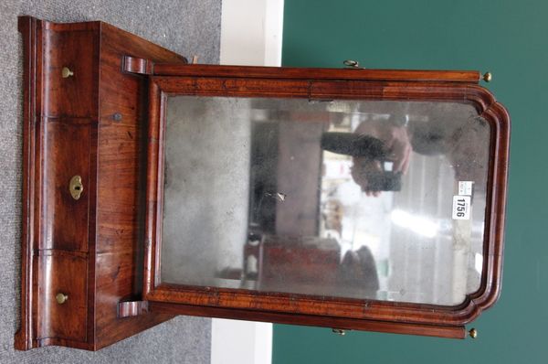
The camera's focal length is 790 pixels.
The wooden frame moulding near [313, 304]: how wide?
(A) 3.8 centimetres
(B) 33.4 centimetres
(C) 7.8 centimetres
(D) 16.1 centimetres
B
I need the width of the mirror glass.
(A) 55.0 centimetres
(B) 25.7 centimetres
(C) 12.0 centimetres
B
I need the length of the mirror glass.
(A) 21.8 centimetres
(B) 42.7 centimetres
B
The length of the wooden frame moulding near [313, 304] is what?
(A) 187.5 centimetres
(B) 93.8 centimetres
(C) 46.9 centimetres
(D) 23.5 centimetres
C
